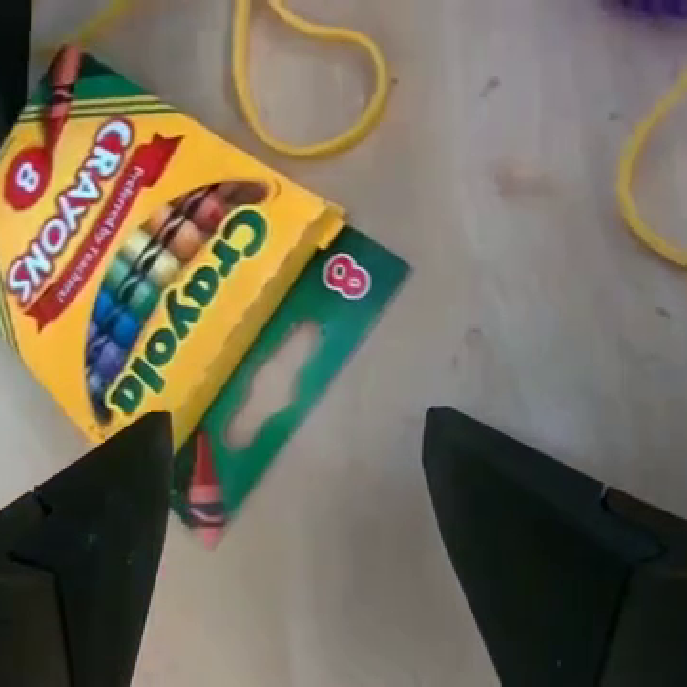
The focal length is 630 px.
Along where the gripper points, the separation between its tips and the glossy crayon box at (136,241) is 1.5 inches.
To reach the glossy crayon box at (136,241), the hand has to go left.
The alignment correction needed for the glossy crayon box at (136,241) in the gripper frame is 1.4 inches to the left and 1.1 inches up.
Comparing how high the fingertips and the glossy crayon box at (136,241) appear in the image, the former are lower.
